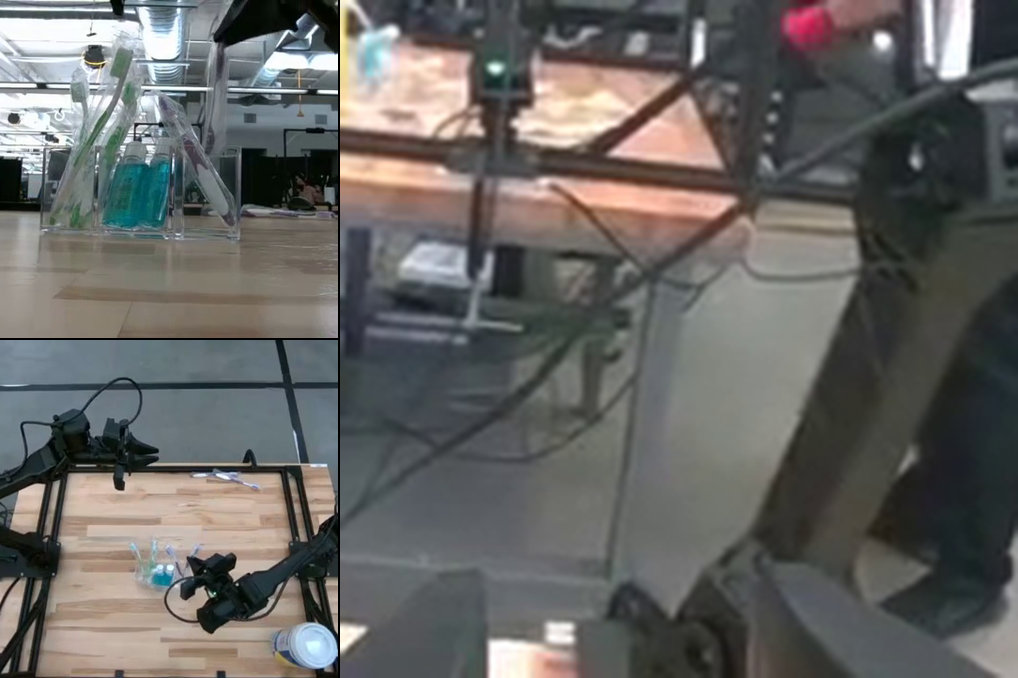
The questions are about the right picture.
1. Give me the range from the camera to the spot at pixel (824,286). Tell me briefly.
Maybe 4.20 metres.
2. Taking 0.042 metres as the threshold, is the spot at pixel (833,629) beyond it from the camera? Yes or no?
Yes
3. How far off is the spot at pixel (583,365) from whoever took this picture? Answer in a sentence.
Its depth is about 3.14 metres.
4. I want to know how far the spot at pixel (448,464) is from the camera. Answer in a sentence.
The camera is 2.57 metres from the spot at pixel (448,464).
